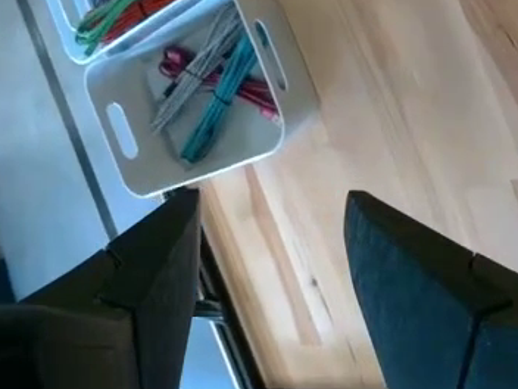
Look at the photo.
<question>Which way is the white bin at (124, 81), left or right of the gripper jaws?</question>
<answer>left</answer>
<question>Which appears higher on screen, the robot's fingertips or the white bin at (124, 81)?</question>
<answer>the white bin at (124, 81)</answer>
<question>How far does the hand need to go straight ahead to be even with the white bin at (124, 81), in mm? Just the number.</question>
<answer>388</answer>
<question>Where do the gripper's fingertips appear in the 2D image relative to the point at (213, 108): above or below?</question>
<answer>below</answer>
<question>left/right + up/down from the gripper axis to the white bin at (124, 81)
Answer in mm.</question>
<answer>left 126, then down 58</answer>
